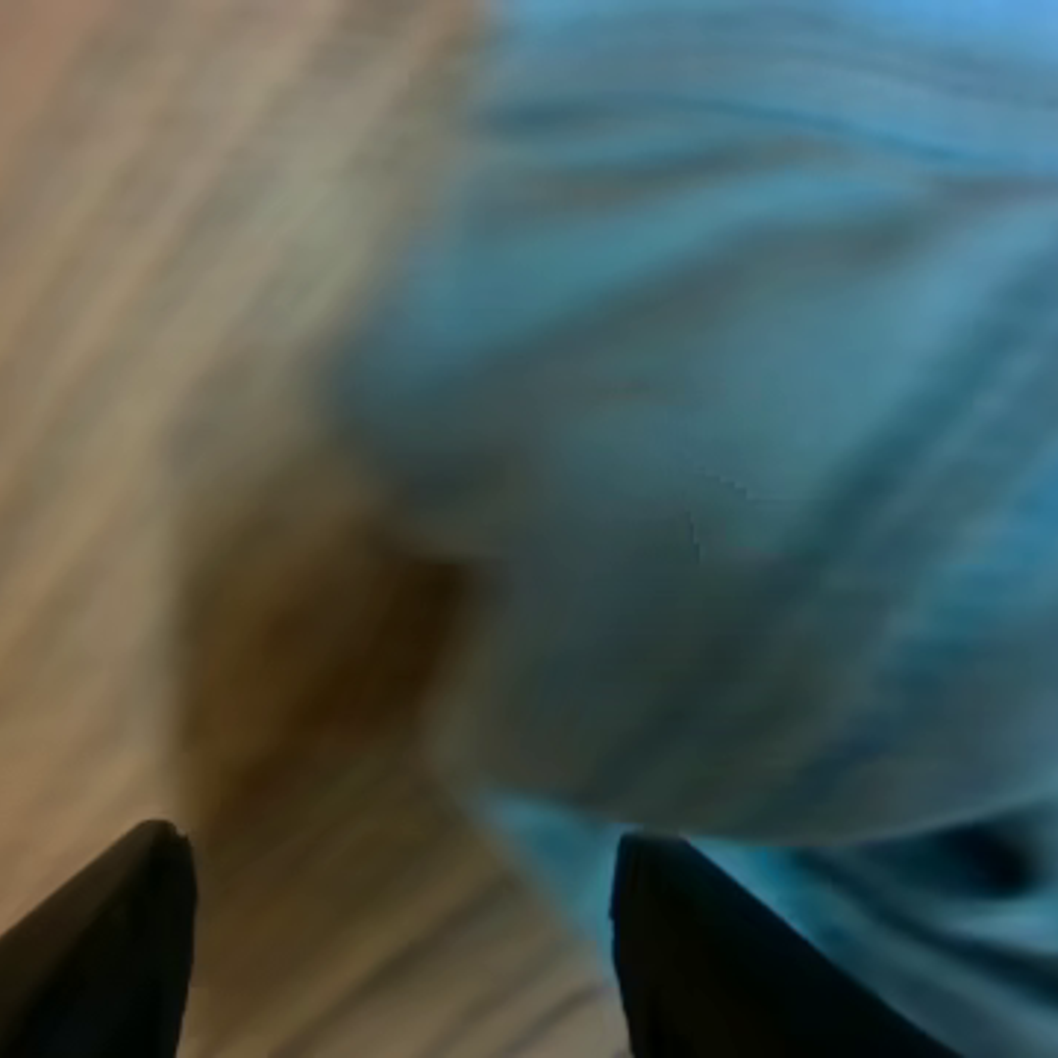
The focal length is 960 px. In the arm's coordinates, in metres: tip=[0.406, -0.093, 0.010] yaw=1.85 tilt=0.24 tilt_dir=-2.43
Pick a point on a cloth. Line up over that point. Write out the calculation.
Cloth: pixel (841, 392)
Spot straight below the gripper: (413, 799)
Offset right in the picture ≈ 0.043 m
Offset up in the picture ≈ 0.047 m
Picture right, in the arm's axes = (cos(yaw), sin(yaw)) = (cos(1.85), sin(1.85)) = (-0.276, 0.961)
Picture up, in the arm's axes = (-sin(yaw), cos(yaw)) = (-0.961, -0.276)
Move = offset right × picture right + offset up × picture up = 0.043 × (-0.276, 0.961) + 0.047 × (-0.961, -0.276) = (-0.057, 0.028) m
Target = tip + move = (0.406, -0.093) + (-0.057, 0.028) = (0.349, -0.065) m
Length of the move = √((-0.057)² + 0.028²) = 0.064 m
Lined up before moving (within 0.02 m)? 0.064 ≥ 0.02, so no
